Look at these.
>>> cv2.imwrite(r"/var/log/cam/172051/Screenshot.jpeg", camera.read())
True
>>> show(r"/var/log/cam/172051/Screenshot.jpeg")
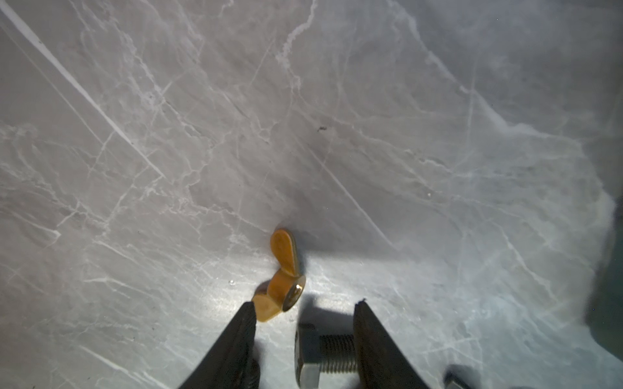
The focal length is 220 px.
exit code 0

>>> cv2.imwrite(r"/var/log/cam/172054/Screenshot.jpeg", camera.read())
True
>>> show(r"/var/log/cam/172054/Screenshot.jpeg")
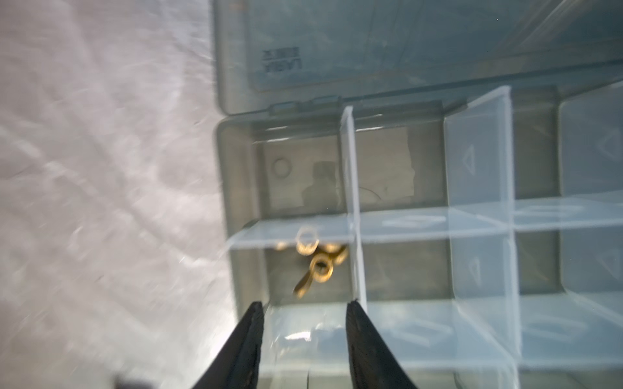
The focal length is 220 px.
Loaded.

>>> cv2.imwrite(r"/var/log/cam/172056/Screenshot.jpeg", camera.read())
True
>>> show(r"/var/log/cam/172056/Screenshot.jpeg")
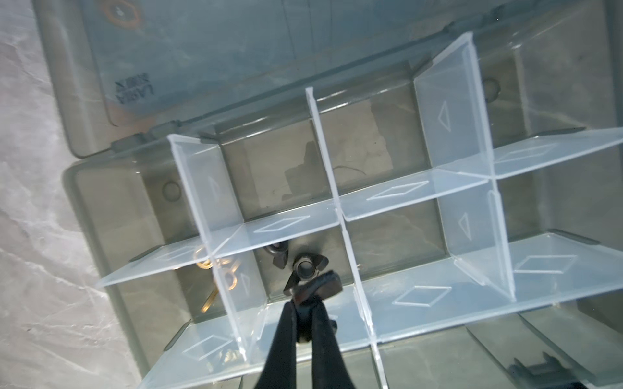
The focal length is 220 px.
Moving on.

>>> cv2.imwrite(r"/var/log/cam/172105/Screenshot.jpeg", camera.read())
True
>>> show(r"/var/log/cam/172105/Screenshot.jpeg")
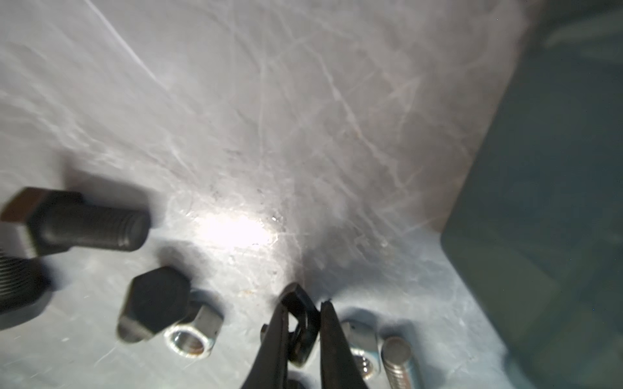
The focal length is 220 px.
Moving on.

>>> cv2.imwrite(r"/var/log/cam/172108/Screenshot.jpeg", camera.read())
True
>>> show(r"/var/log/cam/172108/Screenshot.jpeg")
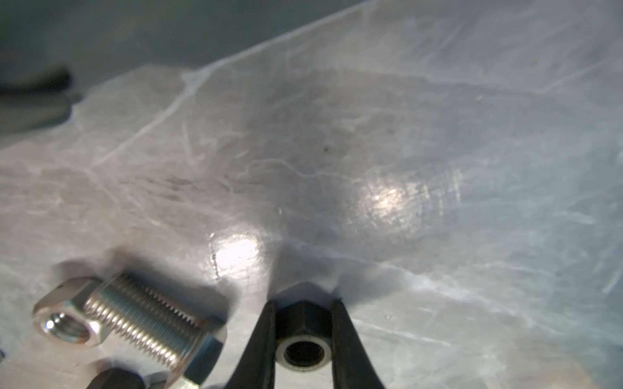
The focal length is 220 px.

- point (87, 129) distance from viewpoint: 2.6 inches
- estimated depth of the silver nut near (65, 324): 3.4 inches
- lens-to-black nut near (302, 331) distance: 3.3 inches
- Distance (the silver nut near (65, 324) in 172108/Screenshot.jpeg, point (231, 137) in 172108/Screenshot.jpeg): 3.9 inches
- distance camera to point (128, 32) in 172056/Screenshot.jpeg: 6.2 inches
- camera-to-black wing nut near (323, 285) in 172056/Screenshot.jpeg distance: 3.6 inches
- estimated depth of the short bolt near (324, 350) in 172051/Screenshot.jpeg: 4.3 inches
